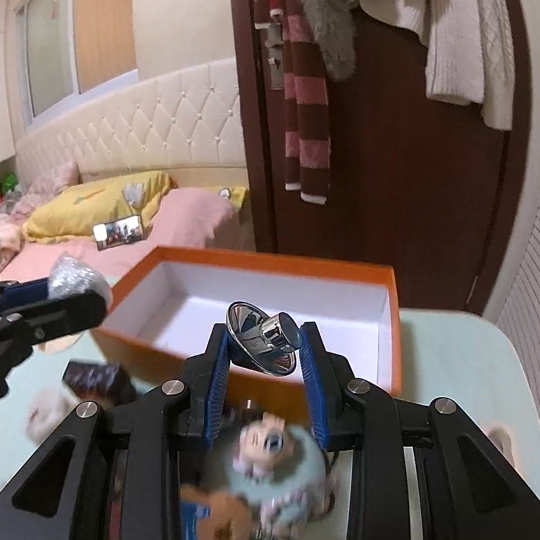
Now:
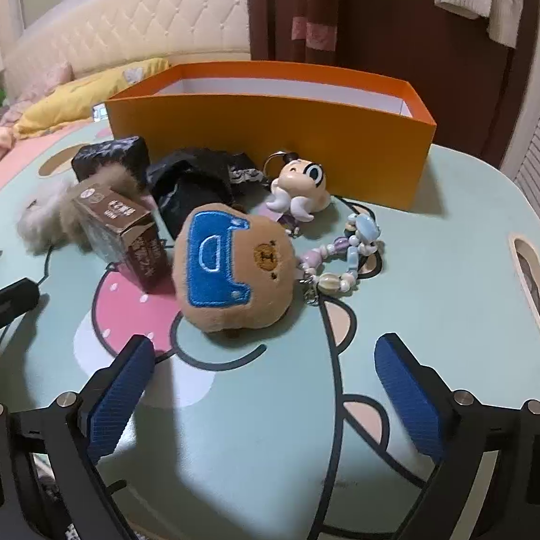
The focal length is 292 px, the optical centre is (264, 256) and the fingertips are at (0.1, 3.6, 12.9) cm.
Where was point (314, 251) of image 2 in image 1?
[271, 506]
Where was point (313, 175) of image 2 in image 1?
[273, 447]
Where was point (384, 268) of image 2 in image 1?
[337, 504]
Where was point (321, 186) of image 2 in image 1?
[281, 452]
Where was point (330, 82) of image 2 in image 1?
[309, 275]
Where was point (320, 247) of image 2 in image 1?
[278, 498]
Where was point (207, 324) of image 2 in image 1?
out of view
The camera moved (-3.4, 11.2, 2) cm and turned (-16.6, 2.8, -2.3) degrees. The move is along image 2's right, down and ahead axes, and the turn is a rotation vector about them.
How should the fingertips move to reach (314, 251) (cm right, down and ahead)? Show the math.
Match in image 1: (271, 506)
Lens distortion: too large to triangulate
Depth by eye ~ 15.1 cm
Right of the camera = (x - centre x) * depth / focal length = (314 - 264) * 15.1 / 292 = 2.6 cm
Down from the camera = (y - centre y) * depth / focal length = (251 - 256) * 15.1 / 292 = -0.3 cm
Offset = (right, down, depth) - fingertips = (2.6, -0.3, 15.1) - (0.1, 3.6, 12.9) = (2.5, -3.9, 2.2) cm
Between the fingers? no
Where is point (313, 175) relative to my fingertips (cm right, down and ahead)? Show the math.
Match in image 1: (273, 447)
Lens distortion: too large to triangulate
Depth by eye ~ 16.0 cm
Right of the camera ~ 2.8 cm
Down from the camera ~ -4.7 cm
Offset = (right, down, depth) - fingertips = (2.8, -4.7, 16.0) - (0.1, 3.6, 12.9) = (2.7, -8.3, 3.1) cm
Between the fingers? no
